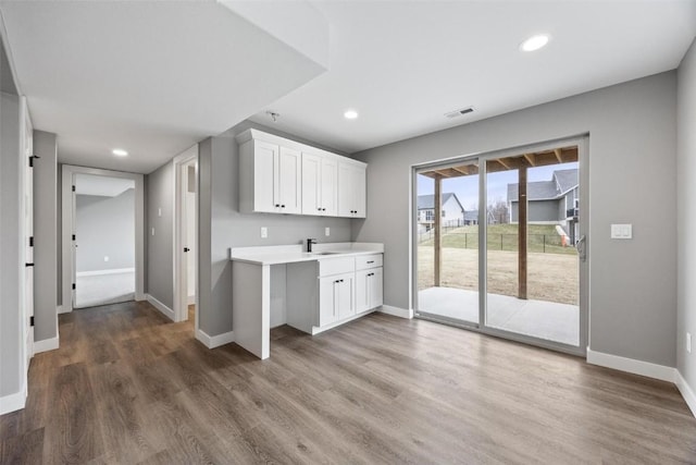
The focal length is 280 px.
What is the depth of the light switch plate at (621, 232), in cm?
244.4
